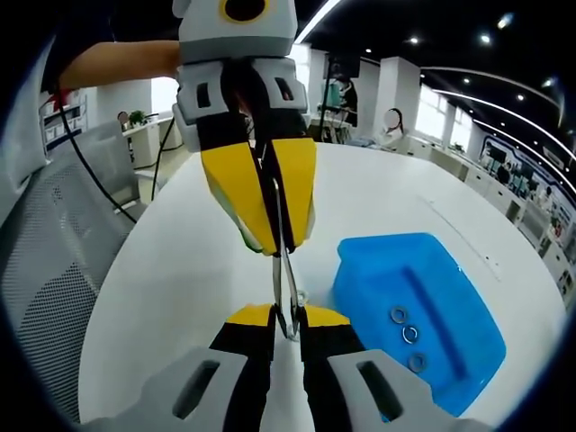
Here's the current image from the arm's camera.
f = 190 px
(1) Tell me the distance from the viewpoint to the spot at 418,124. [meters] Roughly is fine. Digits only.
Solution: 3.6
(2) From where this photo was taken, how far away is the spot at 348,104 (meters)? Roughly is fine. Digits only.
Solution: 2.1
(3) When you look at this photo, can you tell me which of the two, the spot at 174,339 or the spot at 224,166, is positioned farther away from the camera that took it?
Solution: spot at 174,339
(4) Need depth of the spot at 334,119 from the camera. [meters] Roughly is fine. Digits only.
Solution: 2.0
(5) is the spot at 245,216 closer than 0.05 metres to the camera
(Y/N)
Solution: N.
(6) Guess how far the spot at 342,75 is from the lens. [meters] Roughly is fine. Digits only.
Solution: 1.4
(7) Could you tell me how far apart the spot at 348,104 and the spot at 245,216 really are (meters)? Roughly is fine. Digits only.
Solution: 2.7
